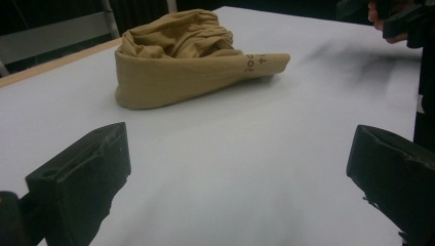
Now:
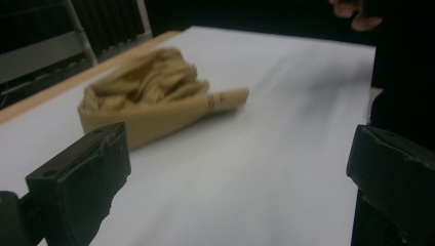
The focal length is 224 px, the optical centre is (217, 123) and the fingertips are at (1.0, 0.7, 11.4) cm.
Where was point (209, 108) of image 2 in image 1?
[248, 68]
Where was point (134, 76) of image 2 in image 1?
[172, 32]
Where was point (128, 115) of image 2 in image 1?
[166, 63]
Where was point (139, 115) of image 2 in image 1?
[176, 64]
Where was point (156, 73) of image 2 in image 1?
[192, 34]
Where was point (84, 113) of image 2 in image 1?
[122, 56]
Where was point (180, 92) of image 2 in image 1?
[215, 54]
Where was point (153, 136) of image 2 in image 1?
[186, 93]
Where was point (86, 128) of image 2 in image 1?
[121, 77]
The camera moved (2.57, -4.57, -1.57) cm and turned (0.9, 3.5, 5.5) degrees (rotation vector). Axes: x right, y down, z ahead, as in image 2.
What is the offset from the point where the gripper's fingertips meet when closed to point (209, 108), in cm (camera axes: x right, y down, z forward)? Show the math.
Same point in image 1: (248, 68)
Lens distortion: small
Corrected for the turn = (248, 68) rotated by (-0.9, -3.5, -5.5) degrees = (229, 70)
Parallax in y = 70 - 108 = -38 px
Pixels from centre = 70 - 123 = -53 px
Depth = (focal length · move down - pixels from centre · move ahead) / parallax = (224 · (-4.57) - (-53) · (-1.57)) / (-38) = (-1023.68 - 83.21) / (-38) = -1106.89 / (-38) = 29.1 cm
Right of the camera = (x - centre x) · depth / focal length = (209 - 217) · 29.1 / 224 = -1.0 cm
Down from the camera = (y - centre y) · depth / focal length = (108 - 123) · 29.1 / 224 = -1.9 cm
From the fingertips = (right, down, depth) - fingertips = (-1.0, -1.9, 29.1) - (1.0, 0.7, 11.4) = (-2.0, -2.6, 17.7) cm
Between the fingers? no
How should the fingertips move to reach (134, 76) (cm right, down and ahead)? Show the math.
Same point in image 1: (172, 32)
Lens distortion: small
Corrected for the turn = (172, 32) rotated by (-0.9, -3.5, -5.5) degrees = (149, 40)
Parallax in y = 40 - 76 = -36 px
Pixels from centre = 40 - 123 = -83 px
Depth = (focal length · move down - pixels from centre · move ahead) / parallax = (224 · (-4.57) - (-83) · (-1.57)) / (-36) = (-1023.68 - 130.31) / (-36) = -1153.99 / (-36) = 32.1 cm
Right of the camera = (x - centre x) · depth / focal length = (134 - 217) · 32.1 / 224 = -11.9 cm
Down from the camera = (y - centre y) · depth / focal length = (76 - 123) · 32.1 / 224 = -6.7 cm
From the fingertips = (right, down, depth) - fingertips = (-11.9, -6.7, 32.1) - (1.0, 0.7, 11.4) = (-12.9, -7.4, 20.7) cm
Between the fingers? no
